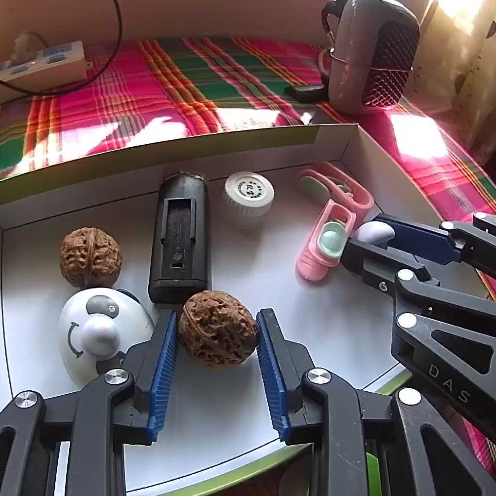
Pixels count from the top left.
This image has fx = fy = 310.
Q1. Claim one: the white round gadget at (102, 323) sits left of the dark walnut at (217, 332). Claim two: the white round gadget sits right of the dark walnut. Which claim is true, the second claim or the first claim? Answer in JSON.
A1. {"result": "the first claim"}

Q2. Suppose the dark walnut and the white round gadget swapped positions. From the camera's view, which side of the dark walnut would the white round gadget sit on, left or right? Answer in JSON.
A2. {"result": "right"}

